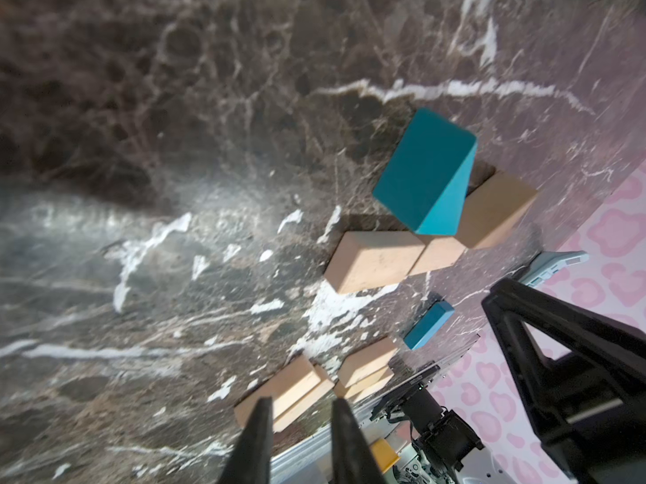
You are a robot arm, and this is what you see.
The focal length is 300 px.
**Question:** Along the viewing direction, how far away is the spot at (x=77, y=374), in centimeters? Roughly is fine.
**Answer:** Roughly 11 cm from the viewpoint.

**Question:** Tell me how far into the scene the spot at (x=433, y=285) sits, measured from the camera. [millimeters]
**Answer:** Roughly 291 mm from the viewpoint.

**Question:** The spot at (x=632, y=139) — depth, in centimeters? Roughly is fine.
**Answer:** The spot at (x=632, y=139) sits about 39 cm away.

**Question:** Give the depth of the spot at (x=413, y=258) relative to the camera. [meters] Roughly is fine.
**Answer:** Depth: 0.18 m.

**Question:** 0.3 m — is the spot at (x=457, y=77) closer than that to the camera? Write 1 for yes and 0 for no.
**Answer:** 1

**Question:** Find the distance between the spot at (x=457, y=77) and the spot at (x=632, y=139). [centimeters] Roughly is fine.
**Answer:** 41 cm

